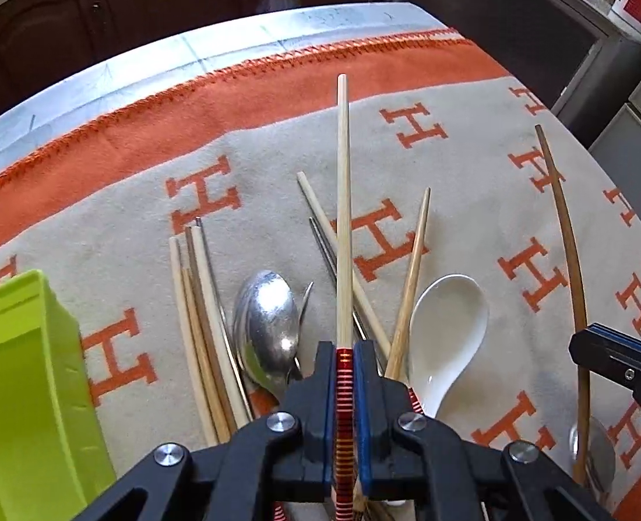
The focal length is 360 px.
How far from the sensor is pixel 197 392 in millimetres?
166

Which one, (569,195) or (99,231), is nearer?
(99,231)

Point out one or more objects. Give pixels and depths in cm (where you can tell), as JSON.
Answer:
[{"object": "red-banded chopstick", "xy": [342, 218]}, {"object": "green tray", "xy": [7, 410]}, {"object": "cloth", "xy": [281, 148], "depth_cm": 24.2}]

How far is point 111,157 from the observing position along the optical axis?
9.12 inches

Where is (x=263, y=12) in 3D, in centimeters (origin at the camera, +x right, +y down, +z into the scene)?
(-14.3, -59.4, 70.3)

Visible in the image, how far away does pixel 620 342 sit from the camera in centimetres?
12.1

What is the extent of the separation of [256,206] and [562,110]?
0.637 meters

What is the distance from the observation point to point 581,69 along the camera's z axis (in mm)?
442

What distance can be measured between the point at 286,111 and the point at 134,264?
0.161 m

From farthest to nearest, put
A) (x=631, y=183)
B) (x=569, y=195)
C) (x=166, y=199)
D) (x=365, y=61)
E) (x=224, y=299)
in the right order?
(x=631, y=183)
(x=365, y=61)
(x=569, y=195)
(x=166, y=199)
(x=224, y=299)

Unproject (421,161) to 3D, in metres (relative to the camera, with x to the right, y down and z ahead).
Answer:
(0.074, -0.074, 0.251)

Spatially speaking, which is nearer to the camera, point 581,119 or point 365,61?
point 365,61

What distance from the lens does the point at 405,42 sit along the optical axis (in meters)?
0.333

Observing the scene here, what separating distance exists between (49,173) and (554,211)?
16.14 inches

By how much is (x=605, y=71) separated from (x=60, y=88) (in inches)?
31.48

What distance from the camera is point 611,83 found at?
0.417 m

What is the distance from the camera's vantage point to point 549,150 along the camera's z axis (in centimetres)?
26.7

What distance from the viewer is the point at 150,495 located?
49mm
